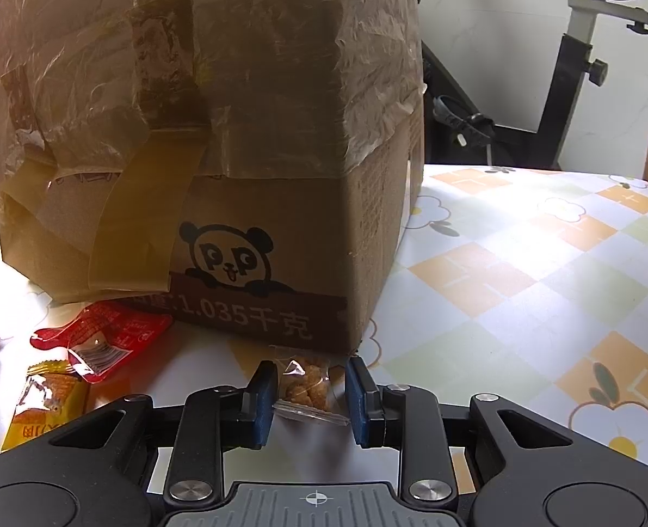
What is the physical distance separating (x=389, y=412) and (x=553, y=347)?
0.435ft

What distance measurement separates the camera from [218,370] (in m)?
0.193

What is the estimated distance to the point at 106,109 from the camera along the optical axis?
0.151 meters

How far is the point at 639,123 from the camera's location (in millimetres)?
753

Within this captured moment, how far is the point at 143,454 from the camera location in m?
0.074

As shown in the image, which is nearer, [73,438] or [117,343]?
[73,438]

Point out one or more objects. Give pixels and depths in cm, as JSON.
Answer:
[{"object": "exercise bike", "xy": [580, 58], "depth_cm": 62.1}, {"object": "taped cardboard box", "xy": [199, 114], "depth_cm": 14.1}]

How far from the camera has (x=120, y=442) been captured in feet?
0.215

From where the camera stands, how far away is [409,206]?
0.286 metres

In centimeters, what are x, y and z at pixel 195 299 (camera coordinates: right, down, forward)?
(-6.7, 1.8, 20.3)

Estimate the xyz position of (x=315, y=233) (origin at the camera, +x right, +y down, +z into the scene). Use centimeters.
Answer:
(-0.3, -1.2, 15.7)

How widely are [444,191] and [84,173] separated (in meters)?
0.281

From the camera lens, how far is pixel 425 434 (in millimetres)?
74

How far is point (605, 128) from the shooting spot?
0.850 metres

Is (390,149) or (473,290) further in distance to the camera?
(473,290)

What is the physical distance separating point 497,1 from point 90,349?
129.6cm

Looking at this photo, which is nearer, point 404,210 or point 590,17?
point 404,210

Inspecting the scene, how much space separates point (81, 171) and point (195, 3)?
4.28 inches
